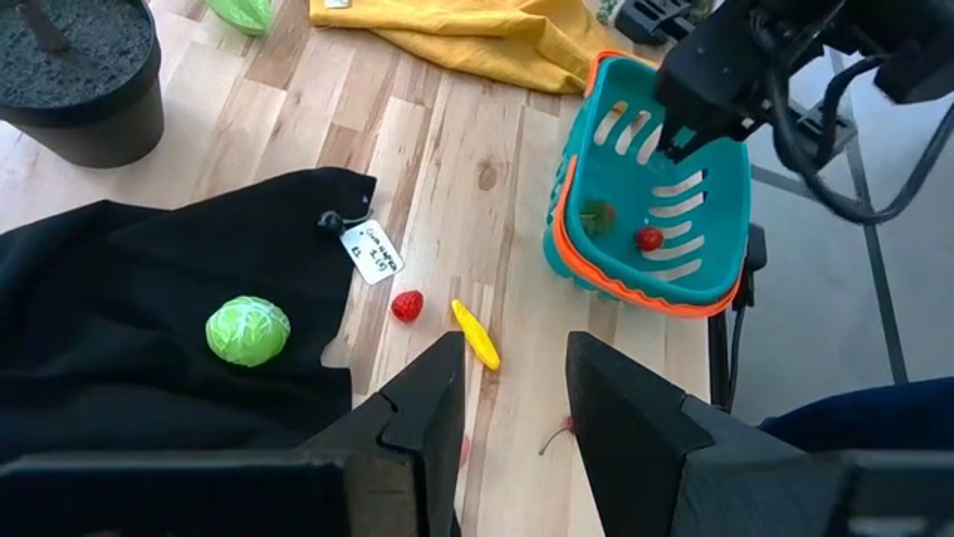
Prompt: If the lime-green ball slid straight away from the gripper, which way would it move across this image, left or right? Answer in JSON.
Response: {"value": "left"}

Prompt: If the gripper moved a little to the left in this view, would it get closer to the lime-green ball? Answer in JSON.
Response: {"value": "yes"}

